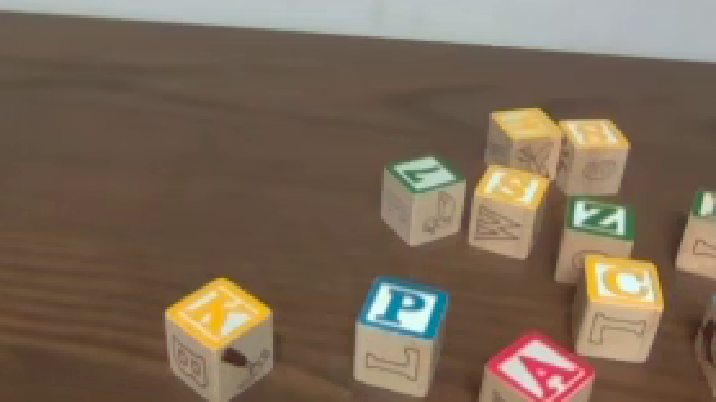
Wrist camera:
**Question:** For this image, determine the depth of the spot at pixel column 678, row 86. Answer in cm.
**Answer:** 56.9 cm

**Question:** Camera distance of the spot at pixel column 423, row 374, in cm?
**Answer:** 31.9 cm

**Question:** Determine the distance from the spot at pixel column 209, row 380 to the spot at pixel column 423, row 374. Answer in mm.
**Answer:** 80 mm

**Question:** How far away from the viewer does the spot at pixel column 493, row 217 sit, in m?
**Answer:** 0.395 m

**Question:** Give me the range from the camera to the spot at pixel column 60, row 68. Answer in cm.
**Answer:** 55.7 cm

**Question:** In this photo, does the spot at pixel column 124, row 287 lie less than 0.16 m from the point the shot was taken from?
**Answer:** No

